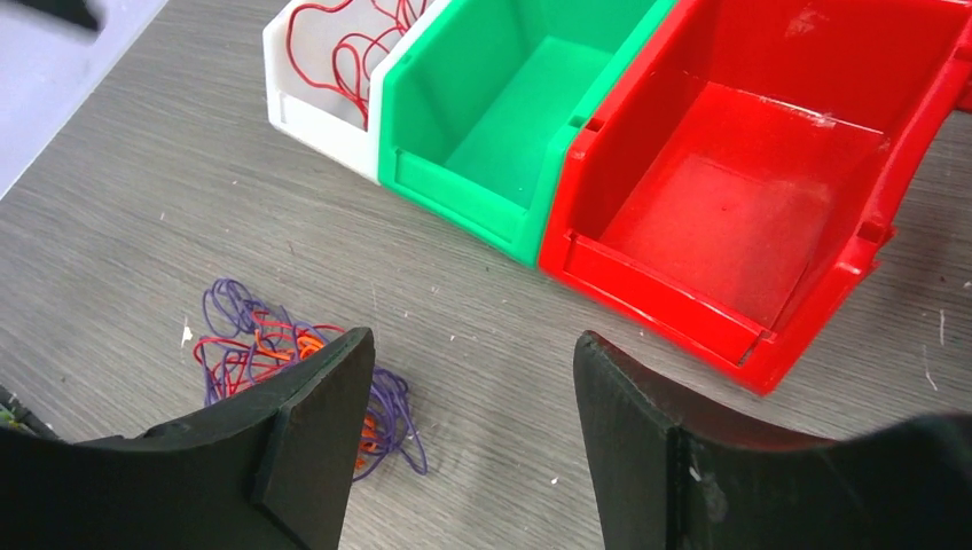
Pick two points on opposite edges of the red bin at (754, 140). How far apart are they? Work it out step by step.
True size ≈ 12.2 cm
Edges: (631, 67), (893, 216)
Apparent size = √((893 - 631)² + (216 - 67)²) = 301 px
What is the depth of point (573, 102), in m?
0.33
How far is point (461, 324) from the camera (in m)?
0.29
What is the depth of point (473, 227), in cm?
27.5
